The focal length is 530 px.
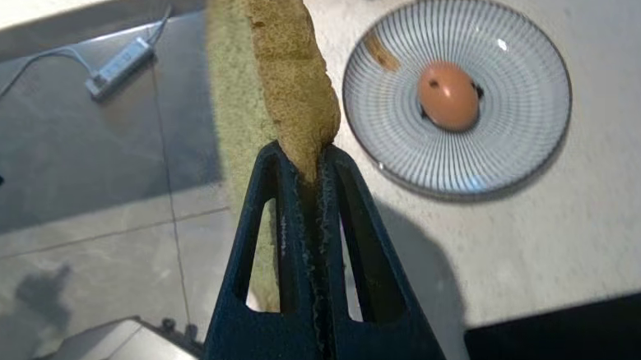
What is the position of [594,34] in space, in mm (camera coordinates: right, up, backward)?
(237, 127, -498)

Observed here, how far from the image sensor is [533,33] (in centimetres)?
46.8

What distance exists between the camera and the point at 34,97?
56.46 inches

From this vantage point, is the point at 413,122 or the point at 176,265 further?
the point at 176,265

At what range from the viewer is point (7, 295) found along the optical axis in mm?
1256

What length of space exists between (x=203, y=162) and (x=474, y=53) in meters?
0.985

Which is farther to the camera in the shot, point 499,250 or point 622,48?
point 622,48

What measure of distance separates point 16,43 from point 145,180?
0.823 m

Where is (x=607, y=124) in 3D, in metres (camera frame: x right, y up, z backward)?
(0.235, 0.046, -0.471)

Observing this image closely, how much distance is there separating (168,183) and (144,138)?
15.0cm

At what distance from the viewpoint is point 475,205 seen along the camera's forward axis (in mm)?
453

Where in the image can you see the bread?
[272,62]

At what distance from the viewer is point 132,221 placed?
131.3 centimetres

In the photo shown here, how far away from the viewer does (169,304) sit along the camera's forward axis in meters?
1.247

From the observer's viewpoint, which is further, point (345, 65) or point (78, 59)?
point (78, 59)

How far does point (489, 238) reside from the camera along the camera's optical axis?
44.5cm

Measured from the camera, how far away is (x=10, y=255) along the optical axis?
1.289 m

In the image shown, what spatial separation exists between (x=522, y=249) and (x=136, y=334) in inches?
31.01
